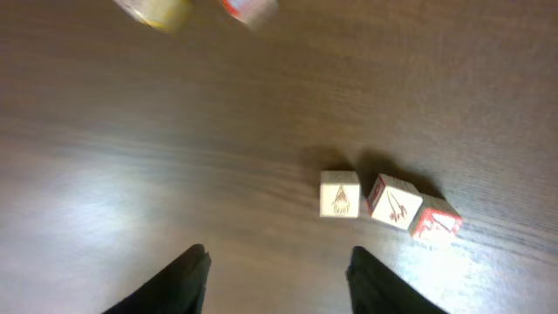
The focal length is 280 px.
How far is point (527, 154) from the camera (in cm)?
22.9
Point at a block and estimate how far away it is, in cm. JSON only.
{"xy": [340, 187], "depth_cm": 22.8}
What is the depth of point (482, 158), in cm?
23.5
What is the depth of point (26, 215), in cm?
33.3
